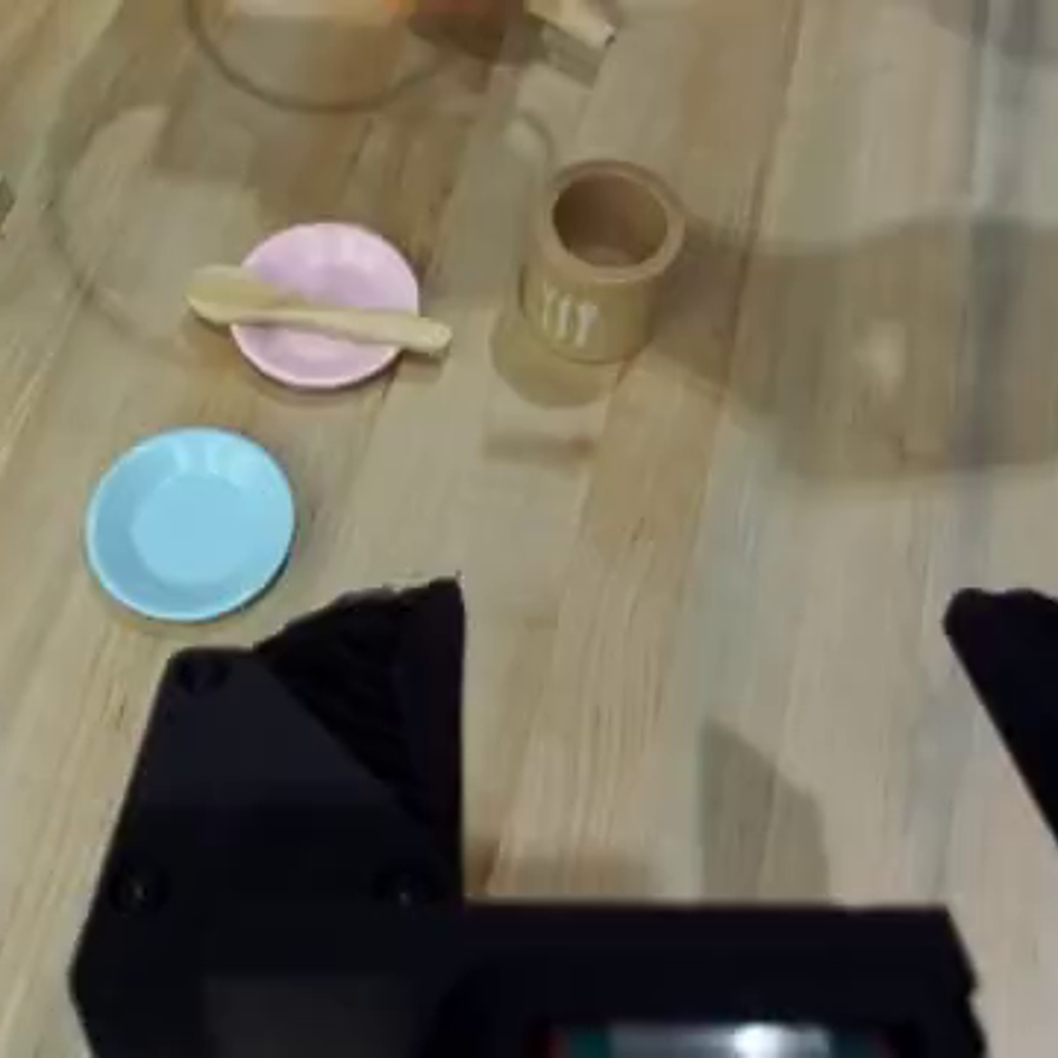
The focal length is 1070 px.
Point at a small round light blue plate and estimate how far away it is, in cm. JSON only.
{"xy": [192, 504], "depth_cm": 41.9}
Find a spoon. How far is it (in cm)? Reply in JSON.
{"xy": [230, 295], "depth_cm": 43.8}
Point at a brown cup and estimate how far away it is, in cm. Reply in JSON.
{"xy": [609, 221], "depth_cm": 42.9}
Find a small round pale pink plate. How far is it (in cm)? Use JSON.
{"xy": [330, 263], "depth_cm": 45.7}
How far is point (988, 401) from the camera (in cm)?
44.7
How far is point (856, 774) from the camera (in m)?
0.39
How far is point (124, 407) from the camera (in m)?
0.44
